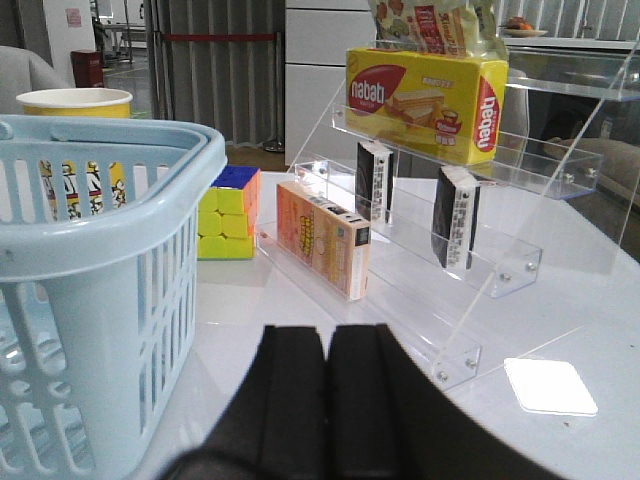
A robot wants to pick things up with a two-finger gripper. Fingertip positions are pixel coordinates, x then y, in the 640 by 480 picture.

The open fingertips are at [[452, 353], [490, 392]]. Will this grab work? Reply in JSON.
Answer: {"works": true}

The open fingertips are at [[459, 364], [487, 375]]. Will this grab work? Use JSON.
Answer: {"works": true}

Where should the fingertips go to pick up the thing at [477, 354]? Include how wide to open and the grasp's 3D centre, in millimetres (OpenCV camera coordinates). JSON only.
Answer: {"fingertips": [[455, 363], [490, 379]], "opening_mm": 30, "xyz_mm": [126, 115, 401]}

